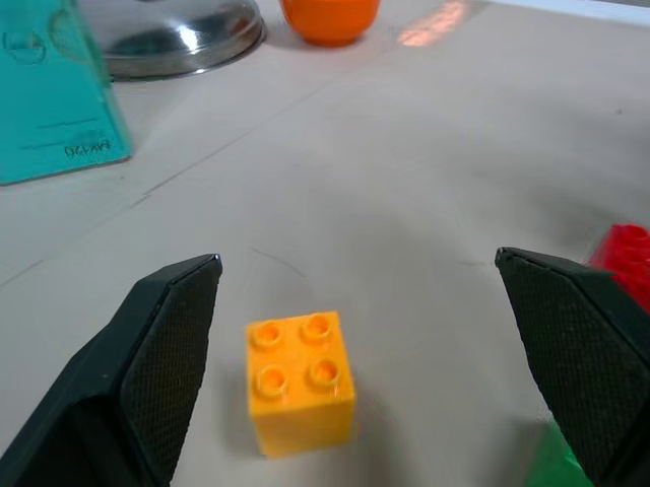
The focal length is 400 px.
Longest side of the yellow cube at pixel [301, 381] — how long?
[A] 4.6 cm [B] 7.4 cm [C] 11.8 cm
[A] 4.6 cm
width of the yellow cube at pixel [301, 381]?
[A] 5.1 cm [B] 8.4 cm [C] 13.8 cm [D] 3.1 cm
[D] 3.1 cm
